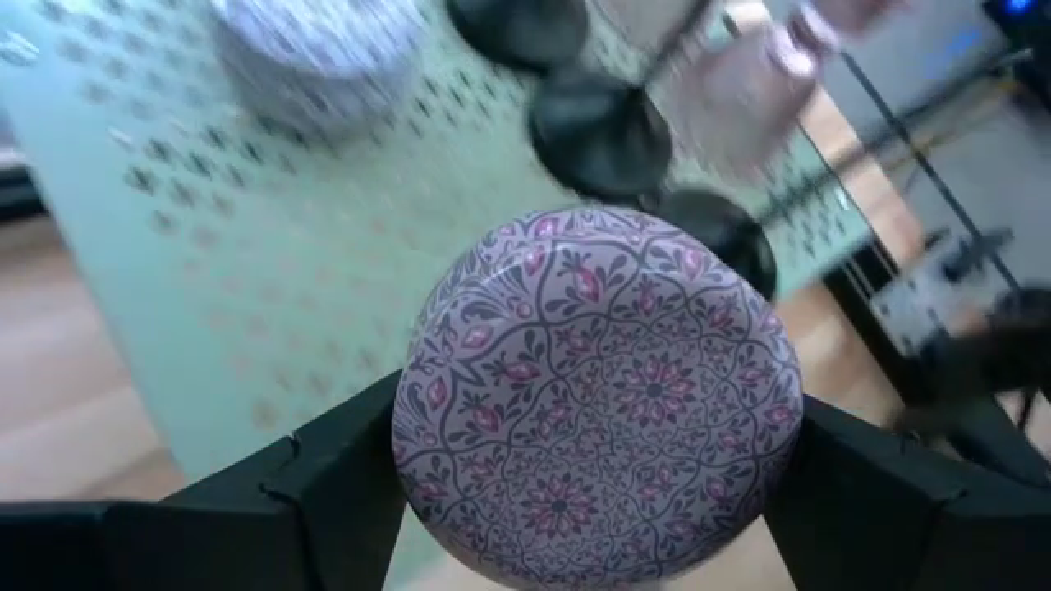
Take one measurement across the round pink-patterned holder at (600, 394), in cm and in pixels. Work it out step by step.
True span ≈ 6.1 cm
Edges: (419, 321), (767, 495)
Apparent span = √((767 − 419)² + (495 − 321)²) = 389 px
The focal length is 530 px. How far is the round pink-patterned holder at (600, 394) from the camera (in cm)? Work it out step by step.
Depth = focal length × true span ÷ apparent span = 530 × 6.1 ÷ 389 = 8.3 cm
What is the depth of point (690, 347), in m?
0.077
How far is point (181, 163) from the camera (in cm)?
16.7
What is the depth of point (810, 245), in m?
0.263
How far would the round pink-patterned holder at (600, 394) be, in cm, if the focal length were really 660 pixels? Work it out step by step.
Depth = focal length × true span ÷ apparent span = 660 × 6.1 ÷ 389 = 10.3 cm
